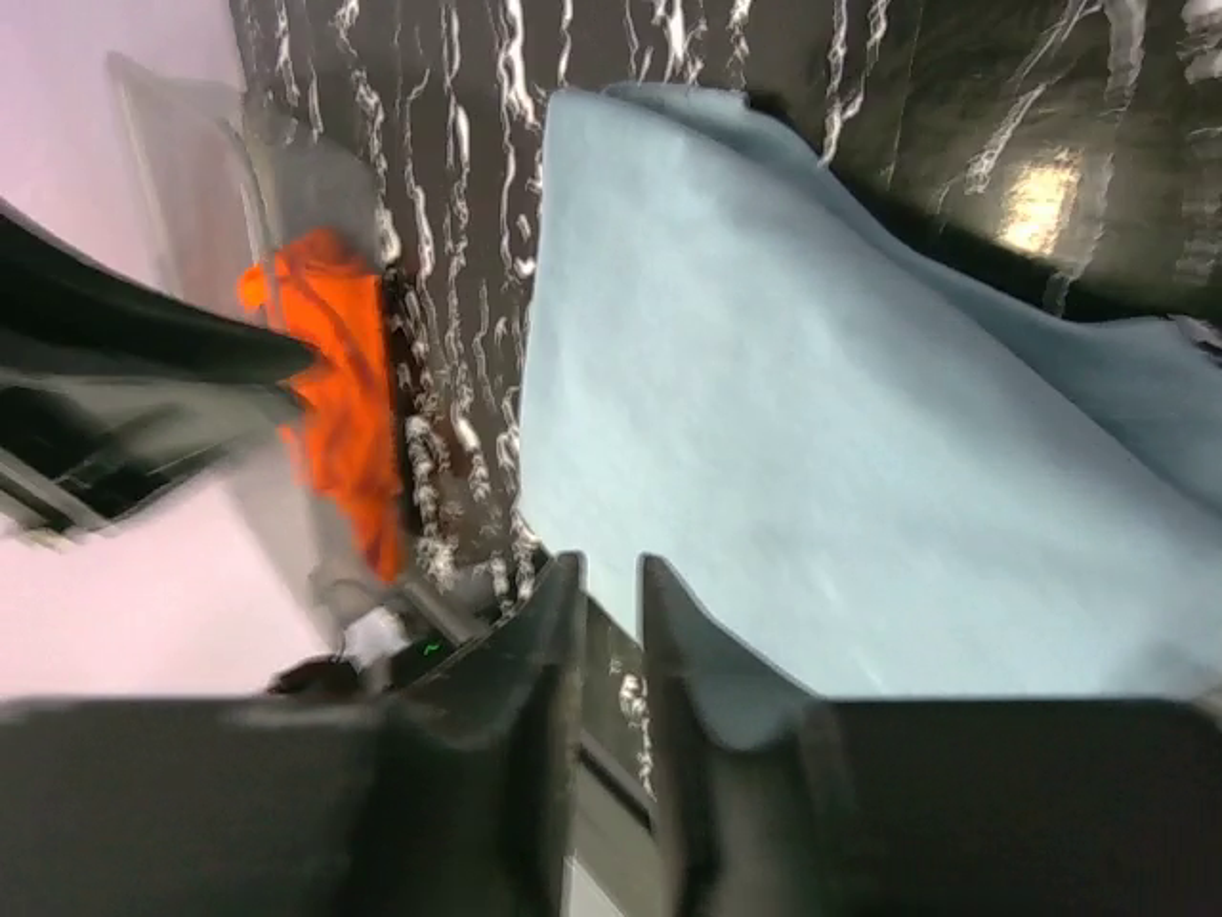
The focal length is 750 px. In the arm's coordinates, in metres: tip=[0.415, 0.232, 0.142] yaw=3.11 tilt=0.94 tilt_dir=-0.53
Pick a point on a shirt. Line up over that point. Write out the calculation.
Shirt: at (821, 442)
Spot straight below the gripper: (902, 425)
Error right in the image ≈ -0.025 m
Error up in the image ≈ -0.014 m
Image right, in the arm's axes = (cos(yaw), sin(yaw)) = (cos(3.11), sin(3.11)) = (-1.000, 0.032)
Image up, in the arm's axes = (-sin(yaw), cos(yaw)) = (-0.032, -1.000)
Move = error right * image right + error up * image up = -0.025 * (-1.000, 0.032) + (-0.014) * (-0.032, -1.000) = (0.025, 0.013) m
New position = tip + move = (0.415, 0.232) + (0.025, 0.013) = (0.440, 0.245) m
Distance to move = sqrt(0.025^2 + 0.013^2) = 0.028 m
Already lined up (within 0.02 m)? 0.028 >= 0.02, so no
